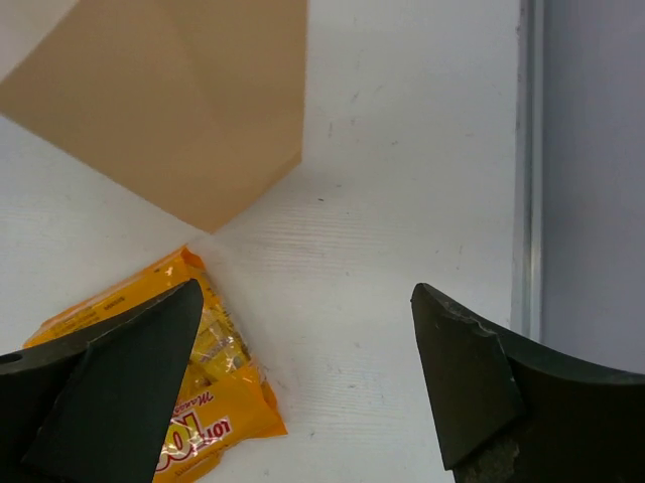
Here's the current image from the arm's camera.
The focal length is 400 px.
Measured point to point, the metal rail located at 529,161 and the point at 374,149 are 6.4 inches apart.
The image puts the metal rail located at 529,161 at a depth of 15.8 inches.
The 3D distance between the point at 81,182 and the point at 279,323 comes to 8.8 inches.
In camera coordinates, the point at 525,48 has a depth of 16.3 inches.
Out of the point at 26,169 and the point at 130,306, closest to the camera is the point at 130,306.
